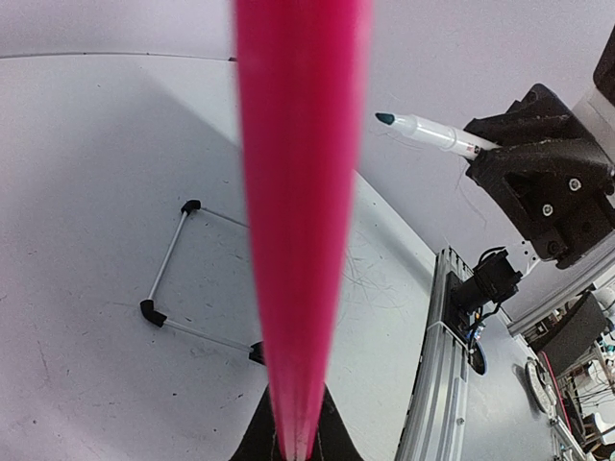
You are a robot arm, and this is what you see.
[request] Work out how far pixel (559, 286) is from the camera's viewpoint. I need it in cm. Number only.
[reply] 63.7
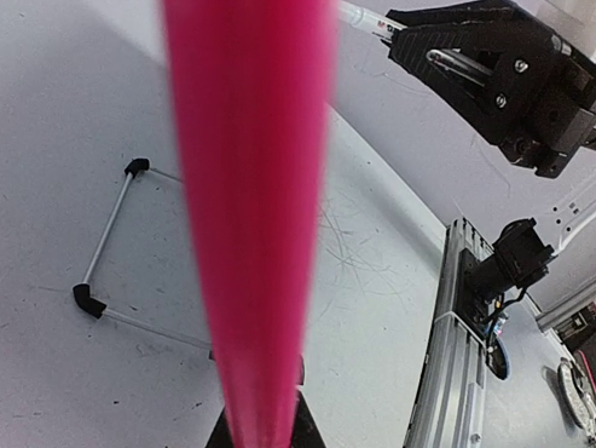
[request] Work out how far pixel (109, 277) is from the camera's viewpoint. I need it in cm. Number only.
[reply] 27.0
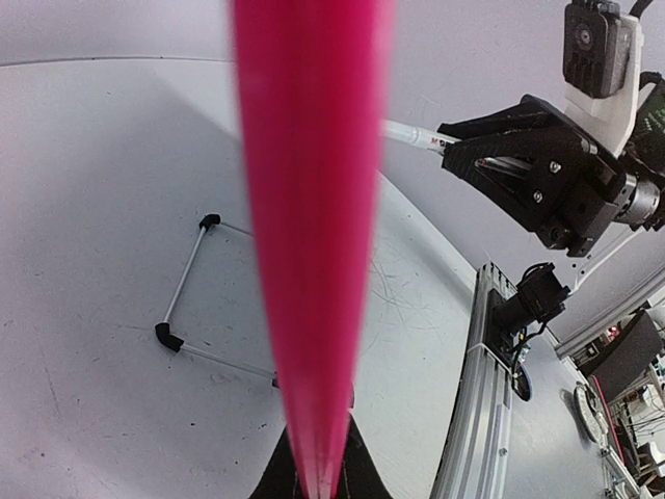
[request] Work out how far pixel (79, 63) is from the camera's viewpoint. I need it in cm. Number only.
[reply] 39.5
